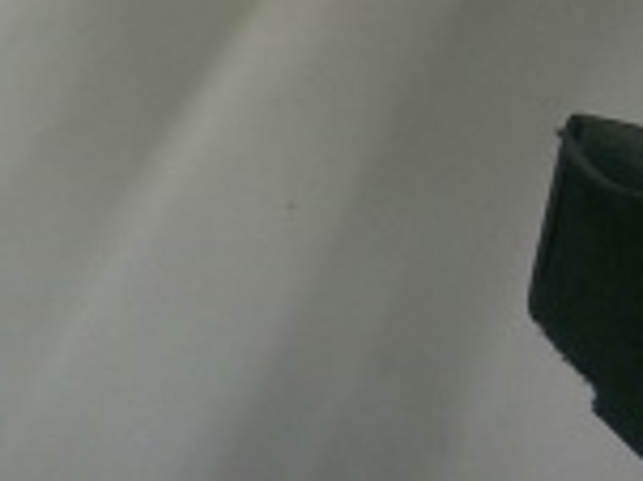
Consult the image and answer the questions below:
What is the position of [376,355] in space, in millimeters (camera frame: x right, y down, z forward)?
(8, 18, 153)

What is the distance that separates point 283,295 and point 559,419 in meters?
0.04

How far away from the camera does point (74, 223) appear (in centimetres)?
16.9

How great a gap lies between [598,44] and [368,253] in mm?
66

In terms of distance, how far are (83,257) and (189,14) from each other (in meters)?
0.07

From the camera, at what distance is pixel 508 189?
172mm

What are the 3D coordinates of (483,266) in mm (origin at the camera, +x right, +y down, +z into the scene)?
(25, 4, 162)

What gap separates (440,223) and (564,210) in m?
0.07

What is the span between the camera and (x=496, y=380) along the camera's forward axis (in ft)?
0.49

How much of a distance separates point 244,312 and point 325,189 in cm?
3.0

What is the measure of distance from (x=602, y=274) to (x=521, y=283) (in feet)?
0.22

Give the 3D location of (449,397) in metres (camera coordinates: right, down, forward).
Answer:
(0.018, 0.024, 0.148)

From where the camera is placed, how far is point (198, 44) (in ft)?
0.65

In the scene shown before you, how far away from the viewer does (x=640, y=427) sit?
0.09m

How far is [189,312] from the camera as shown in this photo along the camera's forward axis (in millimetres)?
157

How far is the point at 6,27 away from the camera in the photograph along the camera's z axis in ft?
0.67

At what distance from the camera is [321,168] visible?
176mm

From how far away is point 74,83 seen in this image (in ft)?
0.63
